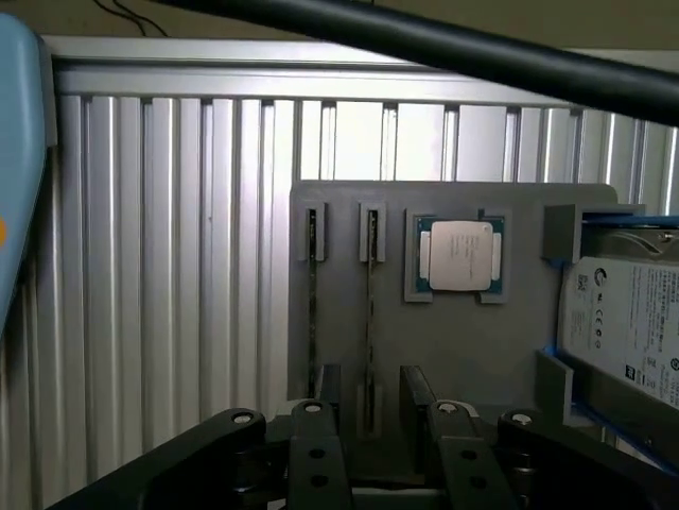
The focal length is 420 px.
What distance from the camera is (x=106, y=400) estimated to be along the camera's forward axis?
0.960 feet

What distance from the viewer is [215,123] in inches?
10.95

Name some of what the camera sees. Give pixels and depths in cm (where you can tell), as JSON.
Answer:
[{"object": "black cable", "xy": [477, 53]}, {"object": "hard drive", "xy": [627, 330], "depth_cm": 19.9}, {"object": "processor chip", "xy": [457, 255], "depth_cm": 25.4}, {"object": "slatted metal table", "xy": [159, 267], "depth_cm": 28.6}, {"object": "ram", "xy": [369, 308], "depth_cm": 26.8}, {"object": "gray holder", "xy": [467, 350], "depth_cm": 27.1}]

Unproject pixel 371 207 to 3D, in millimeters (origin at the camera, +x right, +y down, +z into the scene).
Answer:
(19, -30, 244)

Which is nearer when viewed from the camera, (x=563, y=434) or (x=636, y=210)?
(x=563, y=434)

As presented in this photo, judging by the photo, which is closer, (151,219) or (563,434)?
(563,434)

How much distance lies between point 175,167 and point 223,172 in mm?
33

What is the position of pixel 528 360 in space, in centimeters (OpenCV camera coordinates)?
(12.4, 6.6, 27.1)

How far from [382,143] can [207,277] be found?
148mm

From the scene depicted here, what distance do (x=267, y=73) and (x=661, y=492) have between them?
0.279 m

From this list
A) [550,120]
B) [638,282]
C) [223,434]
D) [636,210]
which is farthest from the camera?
[550,120]

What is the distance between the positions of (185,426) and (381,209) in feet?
0.667

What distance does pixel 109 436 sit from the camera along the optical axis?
294 mm

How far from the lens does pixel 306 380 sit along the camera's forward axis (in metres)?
0.271

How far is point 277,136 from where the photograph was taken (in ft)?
0.907

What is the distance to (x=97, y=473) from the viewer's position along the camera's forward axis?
0.971 feet

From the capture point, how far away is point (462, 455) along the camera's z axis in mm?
86

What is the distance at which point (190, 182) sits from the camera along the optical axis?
0.282 meters
